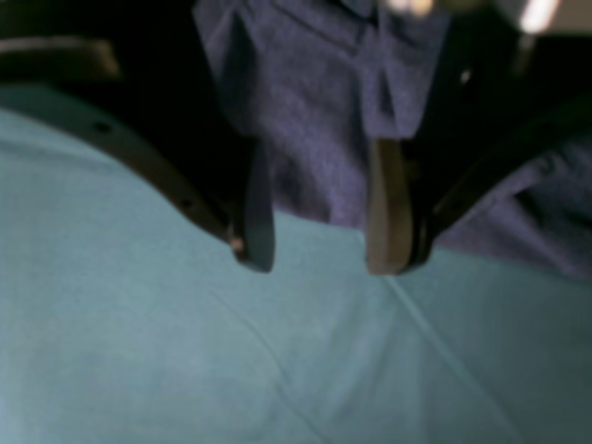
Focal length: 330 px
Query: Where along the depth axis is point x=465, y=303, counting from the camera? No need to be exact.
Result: 27 cm
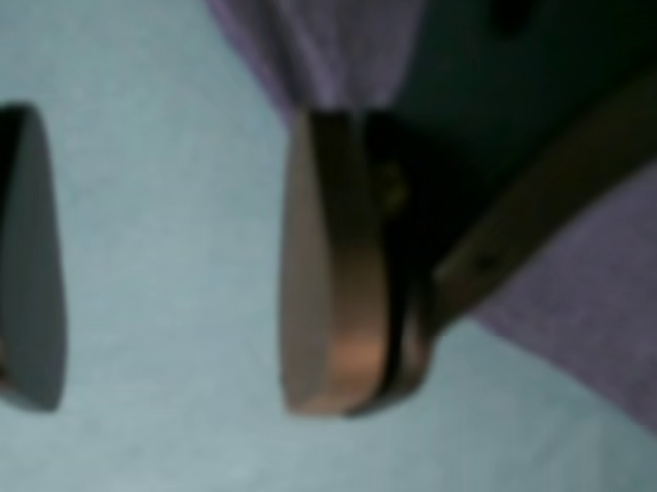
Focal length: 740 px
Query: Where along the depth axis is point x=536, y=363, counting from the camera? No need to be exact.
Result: 28 cm
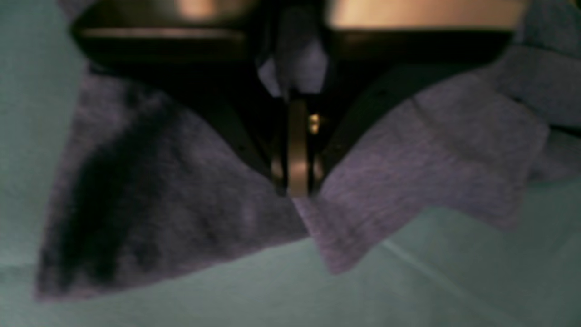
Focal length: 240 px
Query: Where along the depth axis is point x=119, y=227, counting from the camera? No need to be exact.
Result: 12 cm
